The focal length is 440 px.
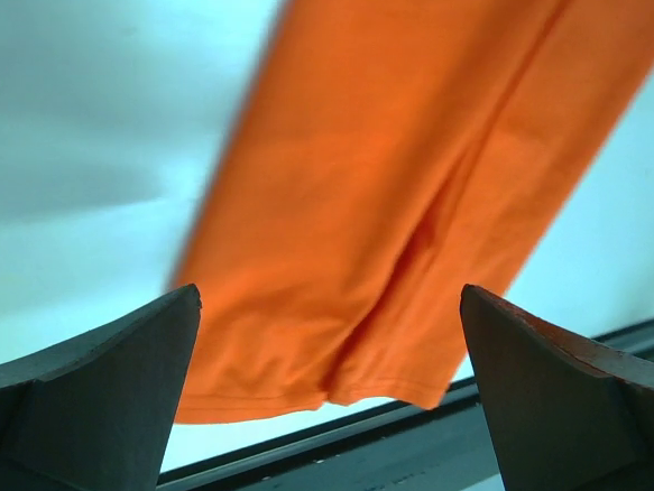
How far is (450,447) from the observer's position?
0.388m

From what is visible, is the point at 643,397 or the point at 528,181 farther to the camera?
the point at 528,181

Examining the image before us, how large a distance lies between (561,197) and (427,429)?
210 millimetres

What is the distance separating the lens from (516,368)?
10.3 cm

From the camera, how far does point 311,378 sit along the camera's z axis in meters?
0.253

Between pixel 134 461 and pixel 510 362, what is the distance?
0.092 meters

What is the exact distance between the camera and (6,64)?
0.461 feet

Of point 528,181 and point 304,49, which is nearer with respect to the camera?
point 304,49

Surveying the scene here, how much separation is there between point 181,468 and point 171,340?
0.612 ft

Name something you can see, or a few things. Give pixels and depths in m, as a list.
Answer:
- orange shirt [421,192]: 0.228 m

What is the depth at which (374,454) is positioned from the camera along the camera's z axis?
344 mm

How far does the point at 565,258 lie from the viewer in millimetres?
325

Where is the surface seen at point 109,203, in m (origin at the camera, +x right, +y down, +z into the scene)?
(-0.086, -0.017, 0.174)

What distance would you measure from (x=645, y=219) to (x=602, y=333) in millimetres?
127

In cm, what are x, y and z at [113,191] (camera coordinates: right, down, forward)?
(-8.3, -2.1, 17.2)

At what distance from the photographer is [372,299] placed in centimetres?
24.3

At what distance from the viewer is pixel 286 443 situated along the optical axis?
29.9 centimetres
